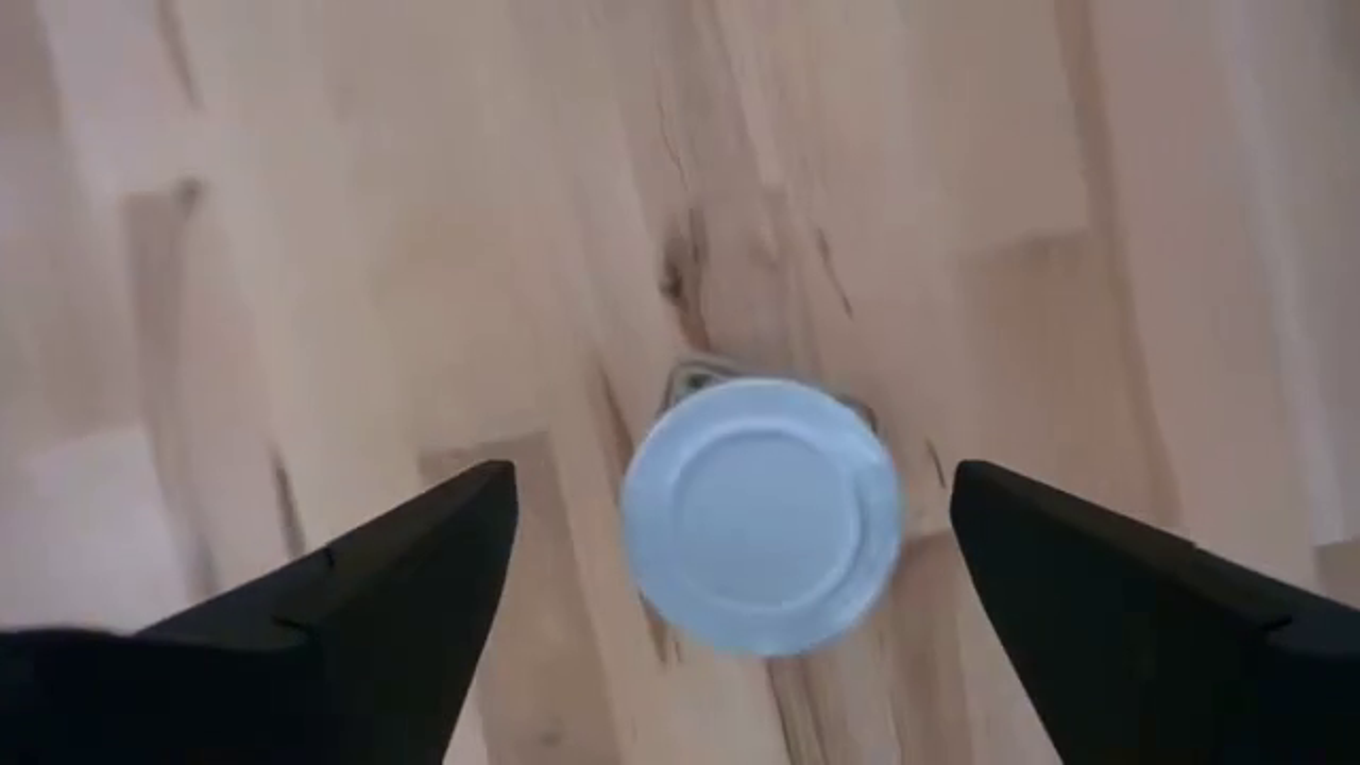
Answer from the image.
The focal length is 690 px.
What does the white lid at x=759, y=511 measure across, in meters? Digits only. 0.04
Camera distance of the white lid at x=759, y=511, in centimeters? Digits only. 11
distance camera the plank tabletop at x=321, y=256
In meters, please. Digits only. 0.22
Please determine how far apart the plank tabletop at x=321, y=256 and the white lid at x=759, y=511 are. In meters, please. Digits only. 0.18
